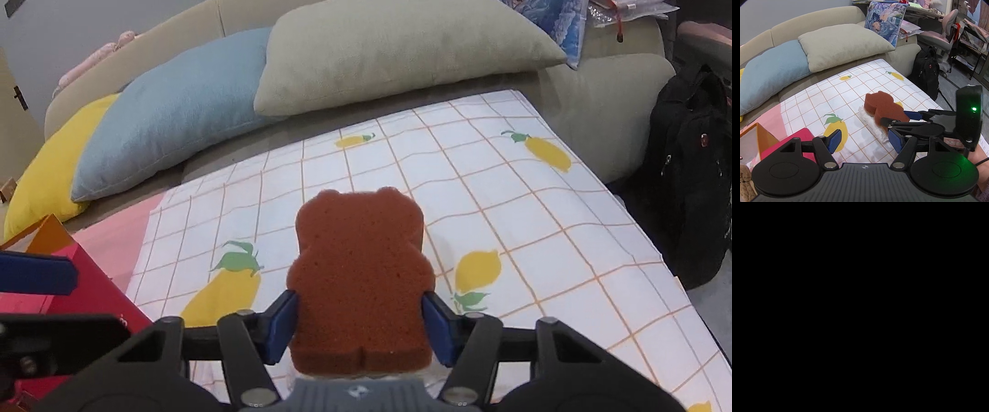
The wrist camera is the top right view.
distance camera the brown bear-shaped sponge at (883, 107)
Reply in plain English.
Close to 10 in.
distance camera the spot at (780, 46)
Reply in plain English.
Close to 18 in.
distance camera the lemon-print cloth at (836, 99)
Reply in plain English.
Close to 15 in.
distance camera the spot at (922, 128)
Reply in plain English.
Close to 6 in.
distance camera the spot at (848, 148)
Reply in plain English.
Close to 11 in.
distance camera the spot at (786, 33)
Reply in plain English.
Close to 28 in.
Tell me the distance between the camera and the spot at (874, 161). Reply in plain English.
Its depth is about 10 in.
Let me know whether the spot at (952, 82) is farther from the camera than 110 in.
No
